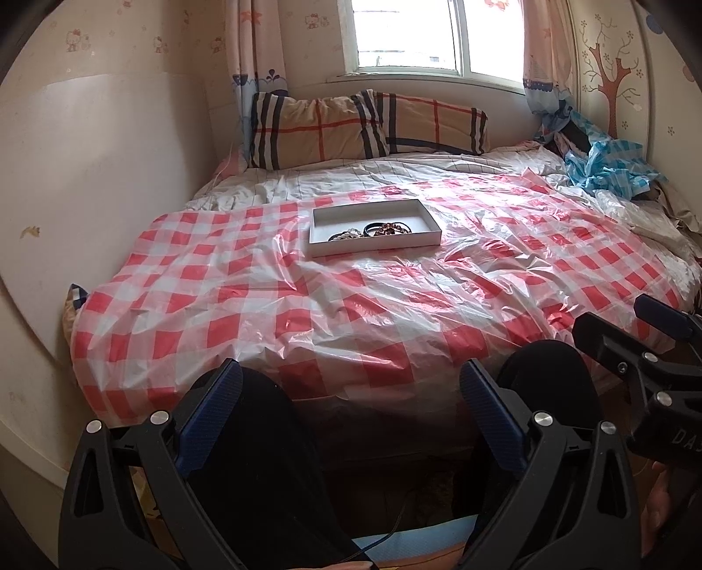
(1) Let me check the distance from the spot at (148, 190) to the spot at (418, 340). (Unit: inches)
Solution: About 39.4 in.
(2) How far is the spot at (289, 61) beyond the spot at (502, 191) as seen from the camera? (Unit: inches)
Solution: About 8.4 in.
(3) Need depth of the spot at (447, 427) from the camera. (Unit: inches)
Solution: About 13.6 in.
(4) Find the depth of the spot at (162, 394). (Unit: inches)
Solution: About 12.0 in.
(5) Find the distance between the spot at (418, 340) and the camera. (Unit: inches)
Solution: About 13.3 in.
(6) Give me the depth of the spot at (540, 180). (Unit: inches)
Solution: About 31.7 in.
